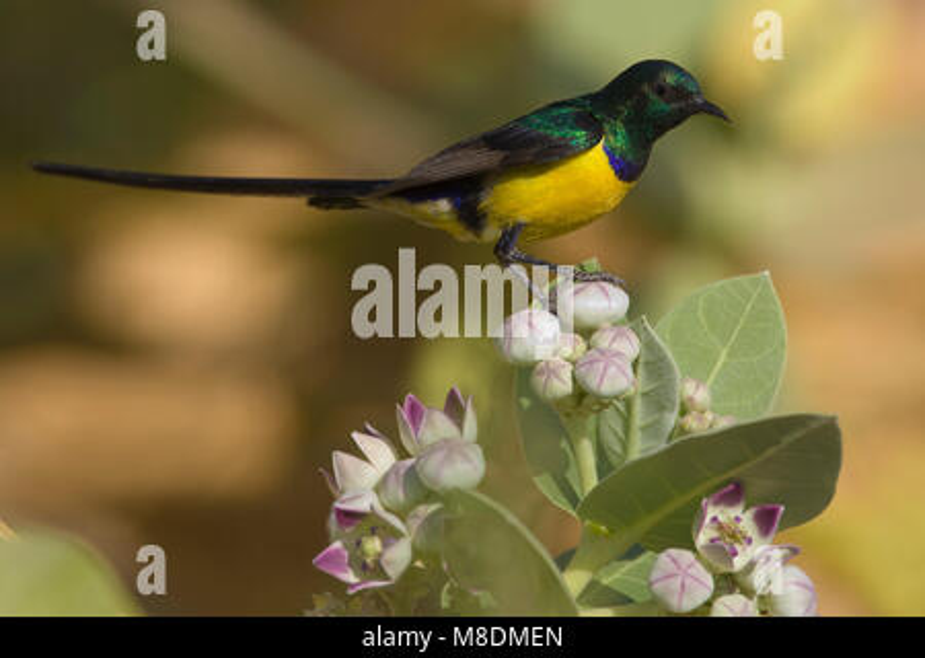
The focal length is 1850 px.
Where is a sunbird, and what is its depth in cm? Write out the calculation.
Pixel: (502, 165)
Edges: (33, 165), (724, 116)
Size in the image = √((724 - 33)² + (165 - 116)²) = 693 px
True size ≈ 17.1 cm
Depth = focal length · true size / size in the image = 1850 · 17.1 / 693 = 45.6 cm
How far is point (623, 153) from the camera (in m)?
0.46
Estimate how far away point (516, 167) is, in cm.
45.5
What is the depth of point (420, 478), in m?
0.33
